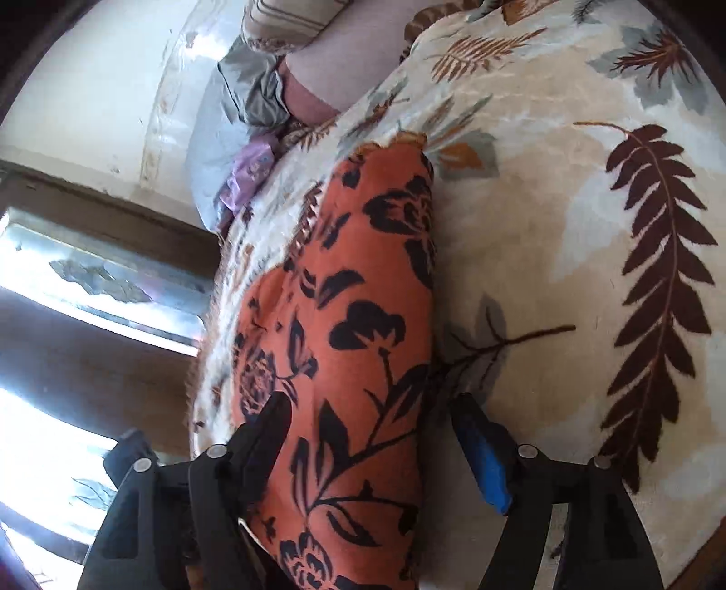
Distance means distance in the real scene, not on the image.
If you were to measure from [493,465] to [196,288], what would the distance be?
129.9cm

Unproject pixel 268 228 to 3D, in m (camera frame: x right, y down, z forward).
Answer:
(-0.193, -0.179, 0.498)

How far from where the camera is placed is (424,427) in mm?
133

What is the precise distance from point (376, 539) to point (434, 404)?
0.237 feet

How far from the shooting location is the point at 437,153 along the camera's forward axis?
193 millimetres

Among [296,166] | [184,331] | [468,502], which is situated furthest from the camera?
[184,331]

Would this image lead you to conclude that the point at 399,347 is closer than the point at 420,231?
Yes

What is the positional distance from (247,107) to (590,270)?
2.335 feet

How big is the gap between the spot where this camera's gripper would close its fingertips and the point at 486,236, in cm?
10.4

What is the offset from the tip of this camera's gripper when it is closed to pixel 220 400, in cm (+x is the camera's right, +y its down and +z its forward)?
(-25.7, 10.2, 29.1)

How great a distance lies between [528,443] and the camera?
92 millimetres

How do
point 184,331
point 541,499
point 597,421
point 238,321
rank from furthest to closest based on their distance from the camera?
point 184,331 → point 238,321 → point 597,421 → point 541,499

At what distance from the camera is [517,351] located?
0.358 ft

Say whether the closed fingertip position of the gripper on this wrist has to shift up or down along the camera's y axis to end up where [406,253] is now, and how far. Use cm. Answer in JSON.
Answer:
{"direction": "up", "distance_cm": 6.7}

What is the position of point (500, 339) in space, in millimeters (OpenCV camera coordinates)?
(60, 9, 117)

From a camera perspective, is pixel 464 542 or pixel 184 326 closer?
pixel 464 542

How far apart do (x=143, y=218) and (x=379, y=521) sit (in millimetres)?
1436

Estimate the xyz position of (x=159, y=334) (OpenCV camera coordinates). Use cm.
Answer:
(-85.3, 6.0, 90.5)

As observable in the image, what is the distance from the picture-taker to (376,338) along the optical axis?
4.11 inches

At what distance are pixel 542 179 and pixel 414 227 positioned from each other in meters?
0.081

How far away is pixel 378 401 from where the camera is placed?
98mm

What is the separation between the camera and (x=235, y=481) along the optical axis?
0.218ft

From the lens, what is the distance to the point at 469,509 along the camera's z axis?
0.098 m

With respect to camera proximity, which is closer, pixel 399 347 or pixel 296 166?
pixel 399 347

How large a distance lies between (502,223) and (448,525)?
0.510 ft

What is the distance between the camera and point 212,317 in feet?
2.341

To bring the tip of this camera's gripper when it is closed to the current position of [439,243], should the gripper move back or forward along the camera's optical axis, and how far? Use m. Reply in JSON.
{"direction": "forward", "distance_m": 0.034}
